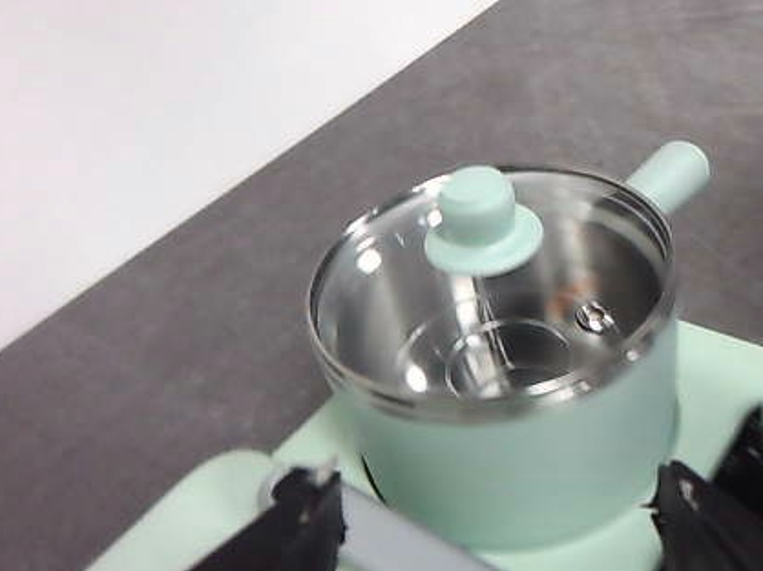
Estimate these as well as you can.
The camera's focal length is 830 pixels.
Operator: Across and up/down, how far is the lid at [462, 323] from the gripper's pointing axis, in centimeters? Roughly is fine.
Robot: It's 2 centimeters to the left and 8 centimeters down in the gripper's frame.
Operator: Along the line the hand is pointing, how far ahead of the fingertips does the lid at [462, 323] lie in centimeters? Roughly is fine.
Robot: About 26 centimeters along the axis.
